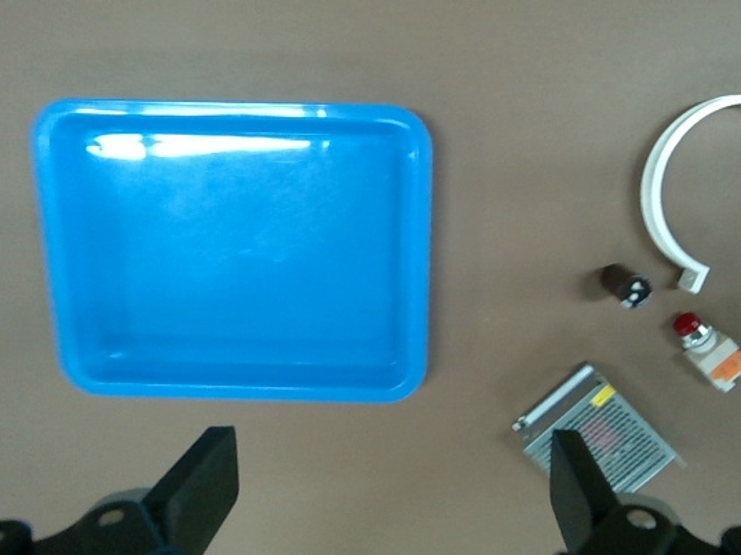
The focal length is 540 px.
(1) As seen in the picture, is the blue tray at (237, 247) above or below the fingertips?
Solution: above
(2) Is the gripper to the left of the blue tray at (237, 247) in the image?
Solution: no
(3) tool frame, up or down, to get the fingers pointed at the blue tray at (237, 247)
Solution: up
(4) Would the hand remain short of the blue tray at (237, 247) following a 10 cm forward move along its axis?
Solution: yes
